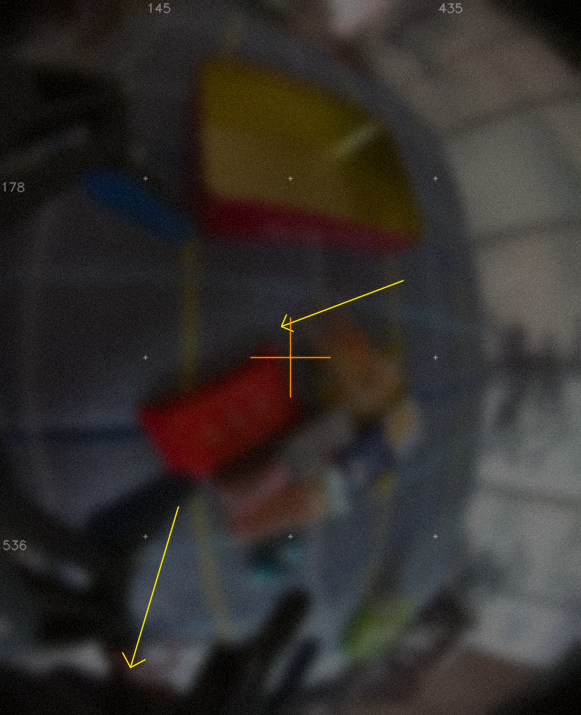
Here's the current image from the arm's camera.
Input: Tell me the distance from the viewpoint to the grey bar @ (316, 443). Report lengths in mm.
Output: 194 millimeters.
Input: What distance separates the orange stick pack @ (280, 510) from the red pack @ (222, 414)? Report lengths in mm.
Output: 90 millimeters.
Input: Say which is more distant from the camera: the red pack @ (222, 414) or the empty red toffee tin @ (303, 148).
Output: The empty red toffee tin.
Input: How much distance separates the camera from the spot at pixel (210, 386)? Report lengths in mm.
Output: 175 millimeters.
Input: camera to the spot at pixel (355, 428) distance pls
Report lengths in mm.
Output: 223 millimeters.
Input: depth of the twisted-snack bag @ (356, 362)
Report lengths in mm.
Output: 209 millimeters.
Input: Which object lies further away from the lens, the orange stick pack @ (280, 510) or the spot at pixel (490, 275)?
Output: The spot at pixel (490, 275).
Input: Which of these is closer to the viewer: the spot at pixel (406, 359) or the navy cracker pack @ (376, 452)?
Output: The navy cracker pack @ (376, 452).
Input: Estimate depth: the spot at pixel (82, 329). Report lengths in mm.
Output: 138 millimeters.
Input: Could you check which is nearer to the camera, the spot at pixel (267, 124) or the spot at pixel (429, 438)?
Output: The spot at pixel (267, 124).
